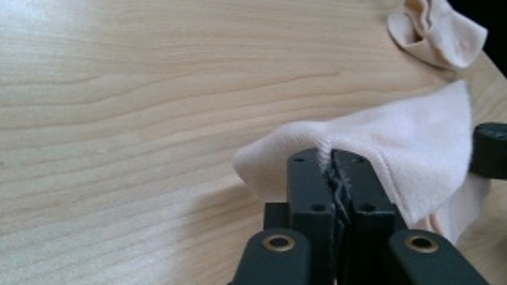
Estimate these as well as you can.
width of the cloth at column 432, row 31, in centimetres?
approx. 8.1 cm
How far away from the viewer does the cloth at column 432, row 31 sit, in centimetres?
approx. 33.1 cm
